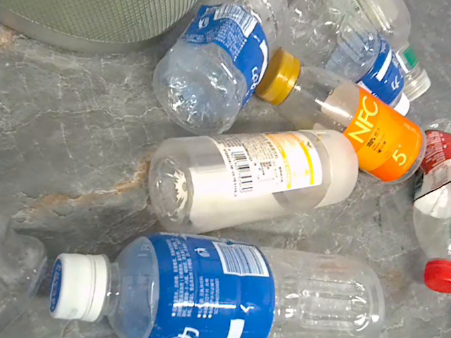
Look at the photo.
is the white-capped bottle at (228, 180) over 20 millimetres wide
Yep.
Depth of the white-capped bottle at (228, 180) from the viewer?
274 millimetres.
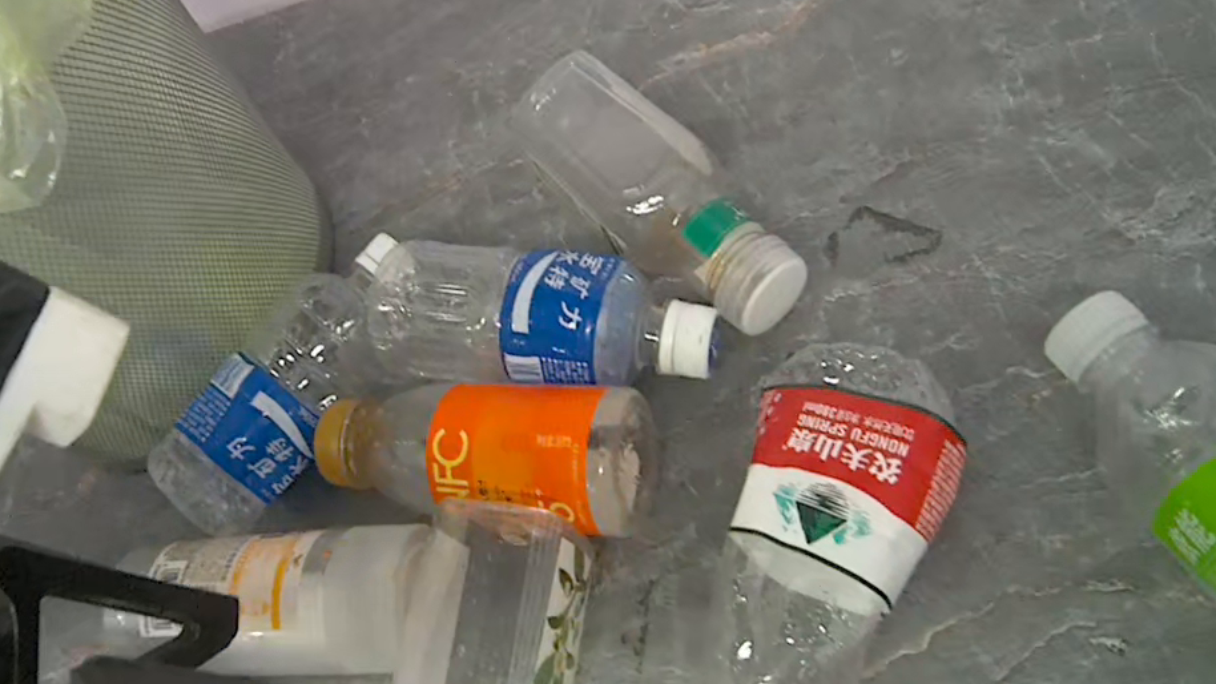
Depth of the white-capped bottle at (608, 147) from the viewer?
426 millimetres.
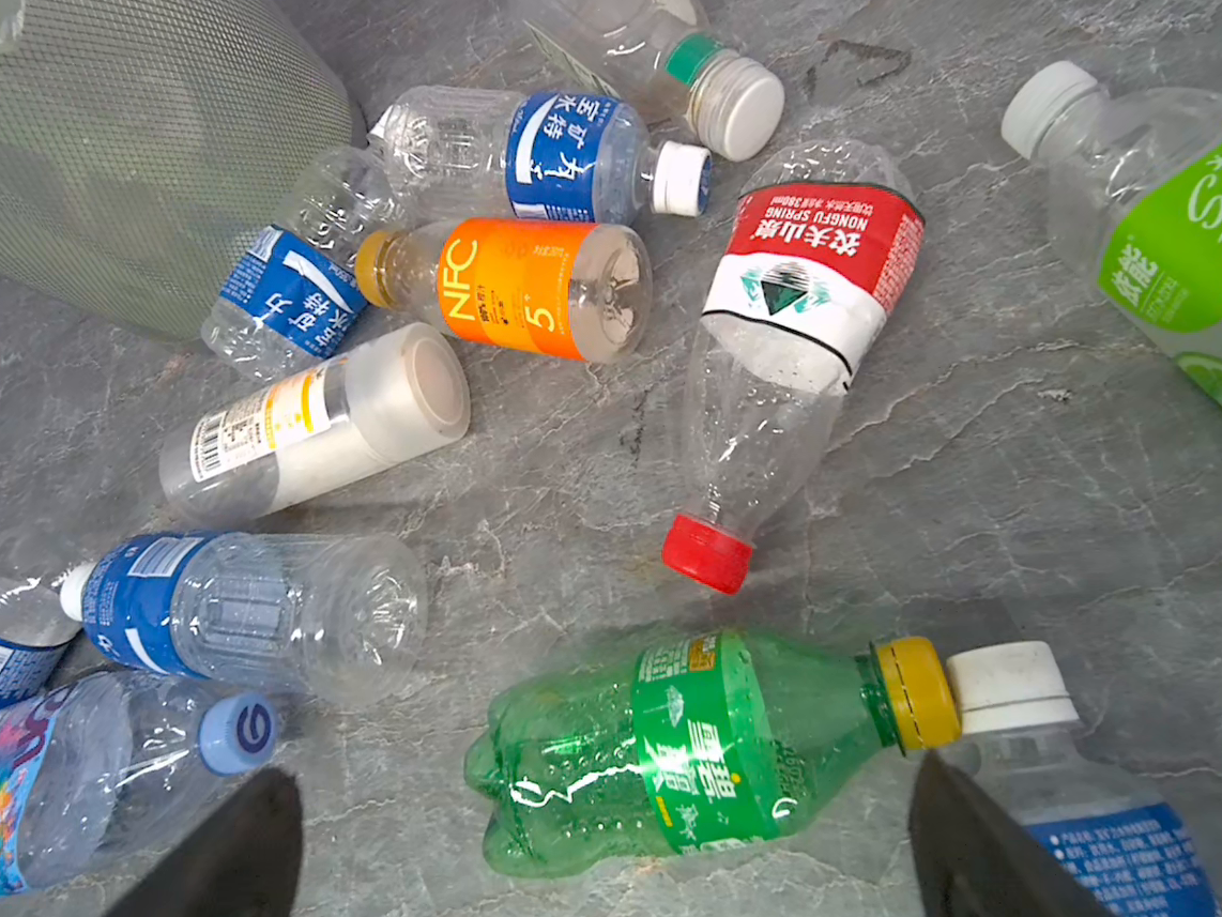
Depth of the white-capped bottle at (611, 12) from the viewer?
351 millimetres.
